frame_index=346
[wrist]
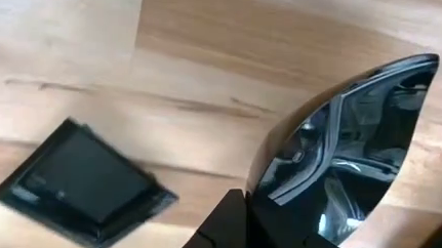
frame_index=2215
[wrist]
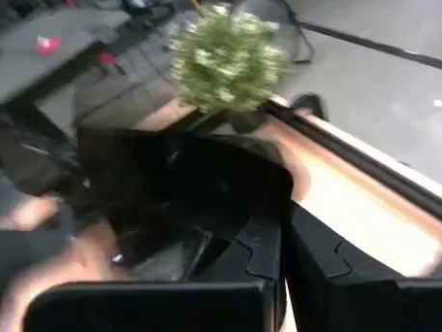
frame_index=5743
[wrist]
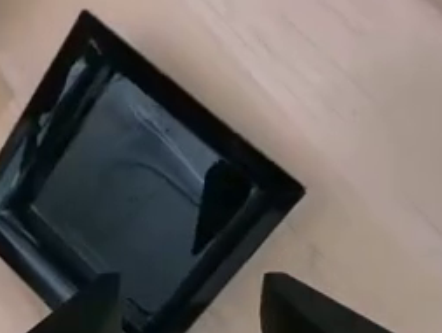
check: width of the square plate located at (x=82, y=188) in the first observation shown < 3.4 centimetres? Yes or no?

no

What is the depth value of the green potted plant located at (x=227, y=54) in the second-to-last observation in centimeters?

44.8

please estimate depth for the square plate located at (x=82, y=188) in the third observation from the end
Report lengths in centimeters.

16.8

